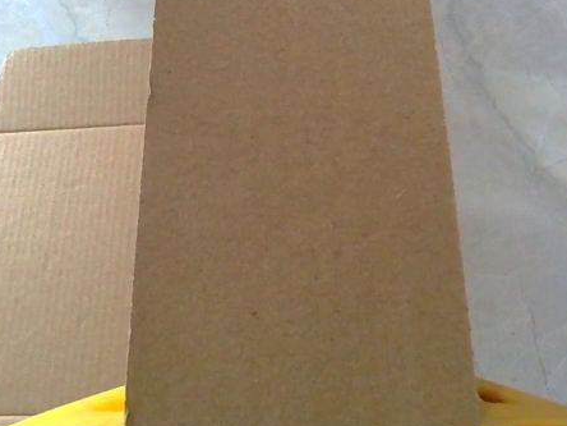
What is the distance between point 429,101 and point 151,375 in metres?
0.059

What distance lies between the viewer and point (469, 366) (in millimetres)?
69

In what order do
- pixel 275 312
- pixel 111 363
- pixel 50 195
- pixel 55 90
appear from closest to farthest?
pixel 275 312 → pixel 111 363 → pixel 50 195 → pixel 55 90

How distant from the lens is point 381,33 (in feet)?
0.278

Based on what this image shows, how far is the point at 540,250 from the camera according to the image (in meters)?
0.250

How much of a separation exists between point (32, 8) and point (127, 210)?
0.156 metres

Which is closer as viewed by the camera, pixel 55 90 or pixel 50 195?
pixel 50 195

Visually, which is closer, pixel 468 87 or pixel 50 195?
pixel 50 195

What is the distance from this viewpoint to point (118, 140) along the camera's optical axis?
0.864ft

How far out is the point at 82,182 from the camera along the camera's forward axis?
0.256m

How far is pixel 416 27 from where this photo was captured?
0.278ft

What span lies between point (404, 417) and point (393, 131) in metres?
0.042

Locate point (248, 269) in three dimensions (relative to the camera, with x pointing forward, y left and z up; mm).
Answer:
(73, 5, -8)

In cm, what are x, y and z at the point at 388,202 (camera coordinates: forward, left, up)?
(7.6, -1.6, 0.2)

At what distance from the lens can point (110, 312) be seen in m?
0.233

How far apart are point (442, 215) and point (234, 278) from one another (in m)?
0.032

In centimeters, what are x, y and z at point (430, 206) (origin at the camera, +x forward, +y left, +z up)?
(7.5, -2.2, 0.1)

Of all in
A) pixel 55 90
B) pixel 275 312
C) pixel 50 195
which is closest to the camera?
pixel 275 312

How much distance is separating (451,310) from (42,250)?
226 mm

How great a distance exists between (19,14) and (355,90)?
30.0 centimetres

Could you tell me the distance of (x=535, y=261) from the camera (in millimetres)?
248

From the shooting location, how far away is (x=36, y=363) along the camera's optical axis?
229 millimetres

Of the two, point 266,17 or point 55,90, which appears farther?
point 55,90
